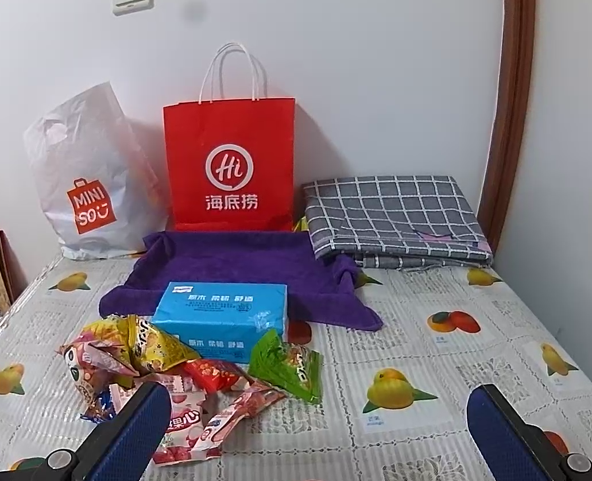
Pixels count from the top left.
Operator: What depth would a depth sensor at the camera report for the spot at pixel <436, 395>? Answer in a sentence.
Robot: Seen from the camera, the spot at pixel <436, 395> lies at a depth of 0.336 m.
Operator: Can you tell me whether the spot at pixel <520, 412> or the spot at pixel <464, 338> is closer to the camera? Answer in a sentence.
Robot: Between the spot at pixel <520, 412> and the spot at pixel <464, 338>, the one more in the foreground is the spot at pixel <520, 412>.
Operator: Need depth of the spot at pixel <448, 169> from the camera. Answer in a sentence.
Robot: In this image, the depth of the spot at pixel <448, 169> is roughly 0.744 m.
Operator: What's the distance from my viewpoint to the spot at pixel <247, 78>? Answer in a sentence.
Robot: From the viewpoint of this photo, the spot at pixel <247, 78> is 0.637 m away.
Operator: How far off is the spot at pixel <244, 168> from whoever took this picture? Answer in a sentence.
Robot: The z-distance from the camera to the spot at pixel <244, 168> is 0.605 m.
